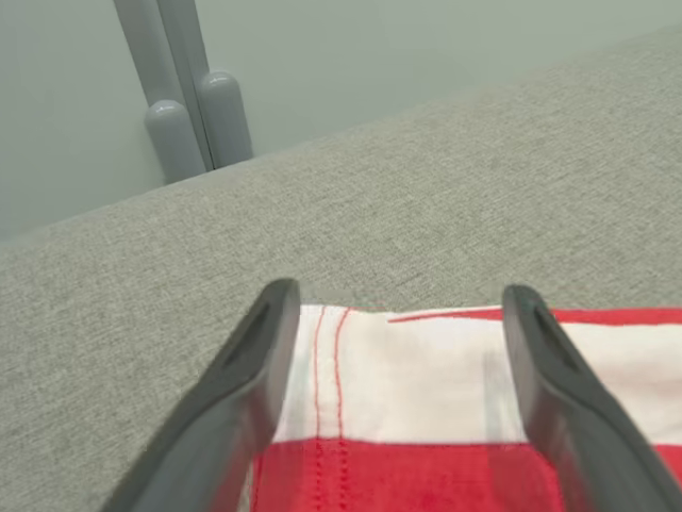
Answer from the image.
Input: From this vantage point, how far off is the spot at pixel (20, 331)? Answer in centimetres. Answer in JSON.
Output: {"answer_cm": 15.8}
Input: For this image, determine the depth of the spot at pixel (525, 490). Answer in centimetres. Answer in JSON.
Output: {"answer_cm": 10.9}
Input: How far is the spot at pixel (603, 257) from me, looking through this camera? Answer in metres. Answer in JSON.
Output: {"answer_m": 0.168}
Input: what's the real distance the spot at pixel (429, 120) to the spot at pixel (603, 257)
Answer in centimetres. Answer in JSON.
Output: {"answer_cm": 11.2}
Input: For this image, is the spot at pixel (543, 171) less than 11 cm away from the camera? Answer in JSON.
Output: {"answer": false}
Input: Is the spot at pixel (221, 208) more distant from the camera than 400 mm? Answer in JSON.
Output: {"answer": false}
